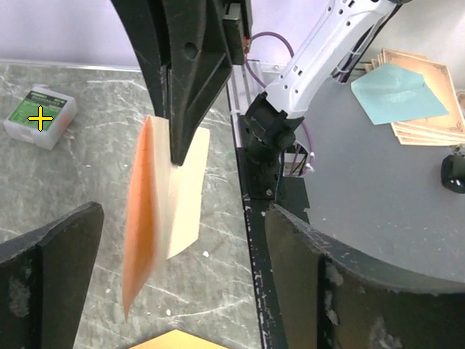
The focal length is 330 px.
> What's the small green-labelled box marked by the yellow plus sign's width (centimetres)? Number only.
10
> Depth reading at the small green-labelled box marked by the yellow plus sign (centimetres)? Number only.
58
